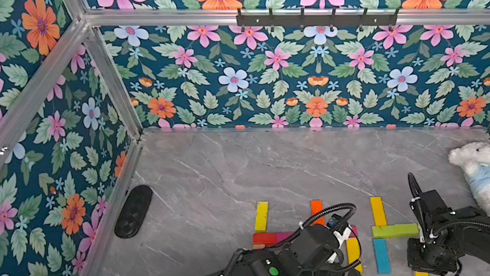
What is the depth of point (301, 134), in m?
1.222
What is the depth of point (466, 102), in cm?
118.3
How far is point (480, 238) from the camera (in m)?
0.597
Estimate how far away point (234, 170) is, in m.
1.130
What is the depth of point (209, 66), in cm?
108.5
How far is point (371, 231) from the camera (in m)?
0.985
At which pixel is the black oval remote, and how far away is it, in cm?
(134, 212), 99.5 cm
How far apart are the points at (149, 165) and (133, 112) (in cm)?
19.2
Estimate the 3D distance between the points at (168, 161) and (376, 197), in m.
0.633
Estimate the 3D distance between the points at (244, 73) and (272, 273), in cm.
69.2
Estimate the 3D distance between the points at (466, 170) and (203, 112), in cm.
80.2
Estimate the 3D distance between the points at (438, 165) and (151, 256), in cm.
85.2
